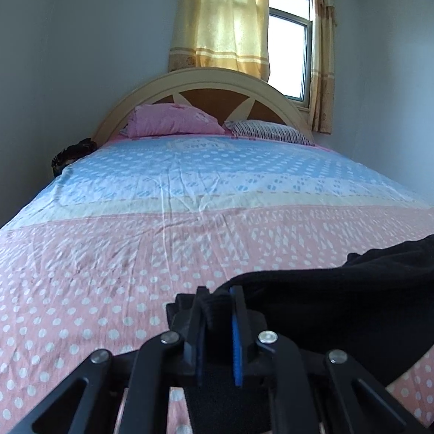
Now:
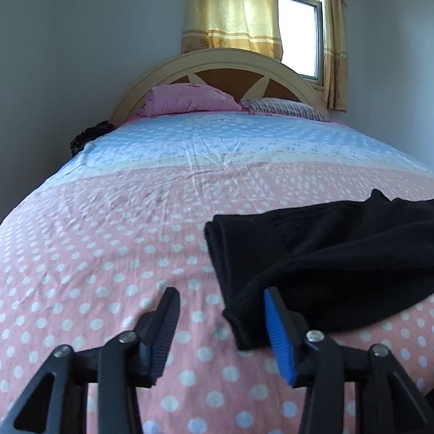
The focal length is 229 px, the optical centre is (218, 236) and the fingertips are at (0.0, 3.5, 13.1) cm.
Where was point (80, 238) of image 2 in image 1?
[46, 309]
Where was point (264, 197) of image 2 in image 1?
[238, 261]
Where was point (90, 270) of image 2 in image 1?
[57, 353]
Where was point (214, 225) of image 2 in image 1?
[175, 308]
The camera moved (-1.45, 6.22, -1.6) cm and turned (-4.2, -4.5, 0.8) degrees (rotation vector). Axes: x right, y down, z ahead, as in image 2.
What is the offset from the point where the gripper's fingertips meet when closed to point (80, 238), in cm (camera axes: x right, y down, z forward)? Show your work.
In image 1: (46, 309)
Lens distortion: too large to triangulate
Depth ~ 21.3 cm
Right of the camera ~ -14.8 cm
Down from the camera ~ 0.2 cm
Offset = (right, down, depth) - fingertips = (-14.8, 0.2, 21.3) - (0.0, 3.5, 13.1) = (-14.8, -3.3, 8.2) cm
Would closing now pinch that exact spot? no
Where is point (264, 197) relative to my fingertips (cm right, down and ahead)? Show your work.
In image 1: (238, 261)
Lens distortion: small
Corrected for the turn = (238, 261) rotated by (4.2, 4.5, -0.8) degrees = (256, 244)
Parallax in y = 244 - 197 = 47 px
Pixels from centre = 244 - 236 = 8 px
Depth = (focal length * move down - pixels from centre * move ahead) / parallax = (229 * 6.22 - 8 * (-1.6)) / 47 = (1424.38 - (-12.8)) / 47 = 1437.18 / 47 = 30.6 cm
Right of the camera ~ 6.3 cm
Down from the camera ~ -5.3 cm
Offset = (right, down, depth) - fingertips = (6.3, -5.3, 30.6) - (0.0, 3.5, 13.1) = (6.3, -8.8, 17.5) cm
Would closing now pinch that exact spot? no
